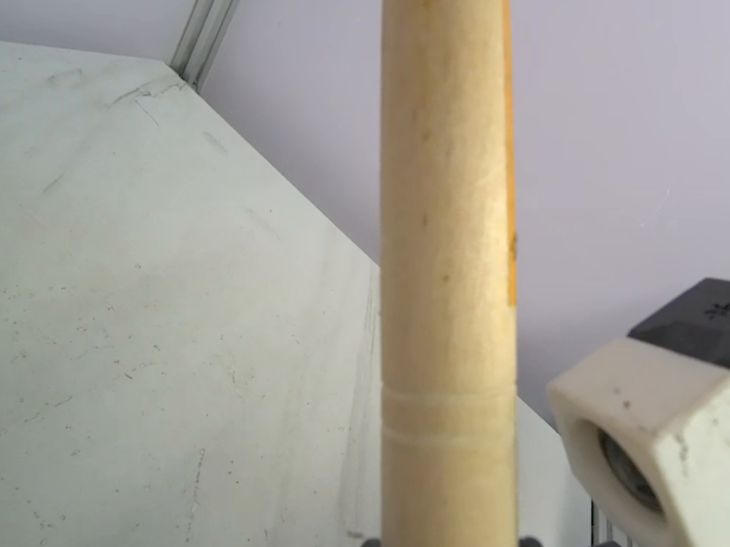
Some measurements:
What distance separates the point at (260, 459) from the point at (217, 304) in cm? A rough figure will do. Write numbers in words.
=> Thirteen centimetres
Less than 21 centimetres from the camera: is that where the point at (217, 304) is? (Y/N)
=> N
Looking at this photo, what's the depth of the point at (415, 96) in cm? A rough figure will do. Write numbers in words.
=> Seven centimetres
